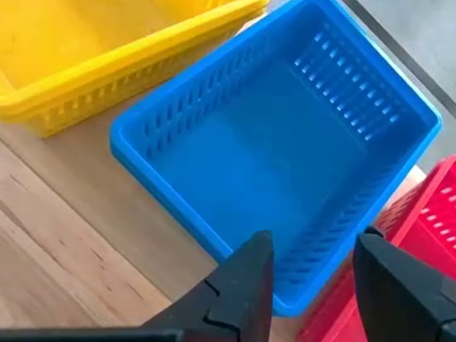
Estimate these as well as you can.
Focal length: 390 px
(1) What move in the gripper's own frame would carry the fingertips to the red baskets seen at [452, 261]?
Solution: right by 12.1 centimetres; down by 10.4 centimetres; forward by 15.5 centimetres
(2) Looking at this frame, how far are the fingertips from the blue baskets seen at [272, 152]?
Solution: about 15.1 centimetres
